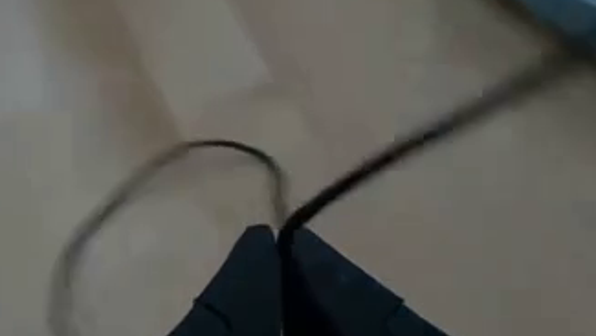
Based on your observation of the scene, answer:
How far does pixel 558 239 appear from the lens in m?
0.179

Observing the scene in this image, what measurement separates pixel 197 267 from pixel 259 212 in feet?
0.088

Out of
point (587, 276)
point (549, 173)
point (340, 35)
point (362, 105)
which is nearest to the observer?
point (587, 276)

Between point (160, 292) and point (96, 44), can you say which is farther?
point (96, 44)

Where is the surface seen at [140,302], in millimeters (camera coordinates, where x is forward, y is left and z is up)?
(179, 49, -41)

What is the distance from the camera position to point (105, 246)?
0.192m

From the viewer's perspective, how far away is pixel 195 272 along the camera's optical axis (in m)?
0.183

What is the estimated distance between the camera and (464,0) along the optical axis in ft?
0.793

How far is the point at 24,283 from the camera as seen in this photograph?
18.6 centimetres

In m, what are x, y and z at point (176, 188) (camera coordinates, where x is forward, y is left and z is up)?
(0.203, 0.042, -0.007)

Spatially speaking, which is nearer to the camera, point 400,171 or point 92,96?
point 400,171

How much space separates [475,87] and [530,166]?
0.036m

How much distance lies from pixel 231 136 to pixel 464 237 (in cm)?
8.5

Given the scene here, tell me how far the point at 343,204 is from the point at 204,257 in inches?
1.86

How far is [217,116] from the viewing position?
0.722 ft

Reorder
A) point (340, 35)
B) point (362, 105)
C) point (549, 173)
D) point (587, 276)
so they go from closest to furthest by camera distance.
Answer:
point (587, 276) < point (549, 173) < point (362, 105) < point (340, 35)

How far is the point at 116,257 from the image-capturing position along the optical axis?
0.188 m

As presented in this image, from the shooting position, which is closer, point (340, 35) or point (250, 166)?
point (250, 166)

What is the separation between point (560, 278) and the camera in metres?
0.172

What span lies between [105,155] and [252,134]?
2.18 inches

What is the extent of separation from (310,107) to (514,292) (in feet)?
0.297

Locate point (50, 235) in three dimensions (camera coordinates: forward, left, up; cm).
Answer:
(19.6, 8.5, -2.3)

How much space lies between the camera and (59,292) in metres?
0.183
